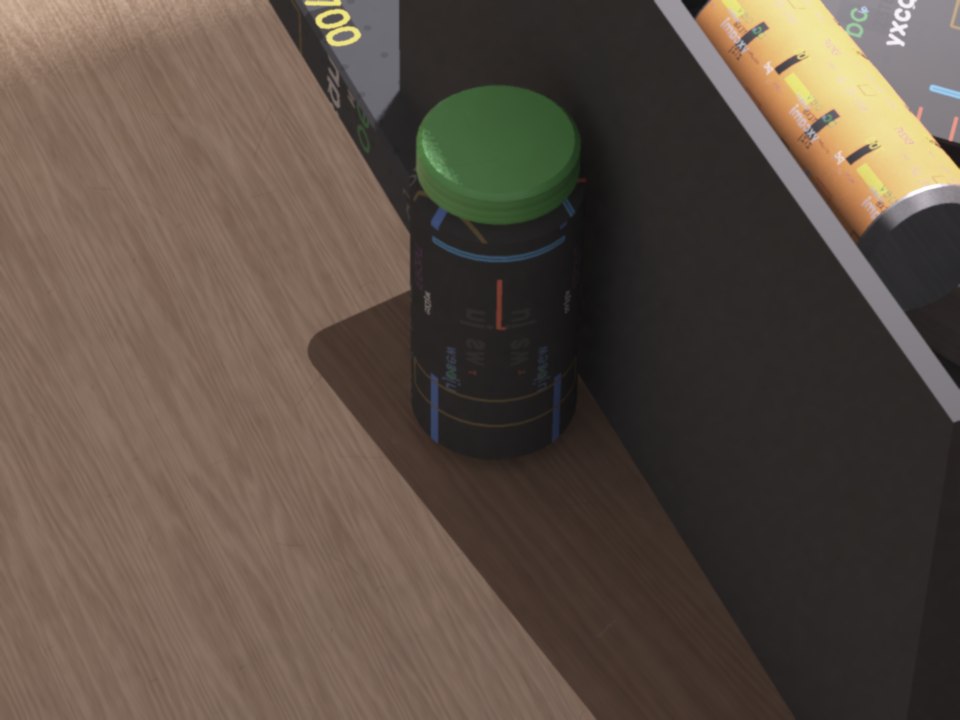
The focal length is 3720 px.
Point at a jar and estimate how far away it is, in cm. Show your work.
Pixel: (496, 271)
Edges: (410, 273), (581, 273)
Size in pixels = 581 - 410 = 171 px
Actual size ≈ 5.9 cm
Distance from the camera = focal length · actual size / size in pixels = 3720 · 5.9 / 171 = 128.4 cm
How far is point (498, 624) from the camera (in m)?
2.416
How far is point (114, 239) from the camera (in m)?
2.644
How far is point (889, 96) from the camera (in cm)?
126.0
